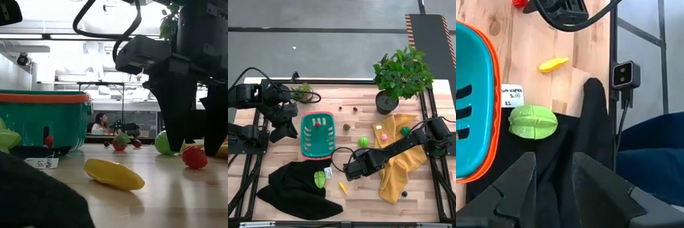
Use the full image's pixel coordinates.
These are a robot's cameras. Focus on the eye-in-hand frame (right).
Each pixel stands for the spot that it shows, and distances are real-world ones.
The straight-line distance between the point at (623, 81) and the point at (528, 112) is 8.8 in.
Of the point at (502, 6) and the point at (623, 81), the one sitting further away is the point at (623, 81).
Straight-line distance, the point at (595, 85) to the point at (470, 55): 10.1 in.
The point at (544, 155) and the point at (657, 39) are 90.2 in apart.
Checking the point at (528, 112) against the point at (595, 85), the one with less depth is the point at (528, 112).
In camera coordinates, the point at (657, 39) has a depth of 95.5 in.
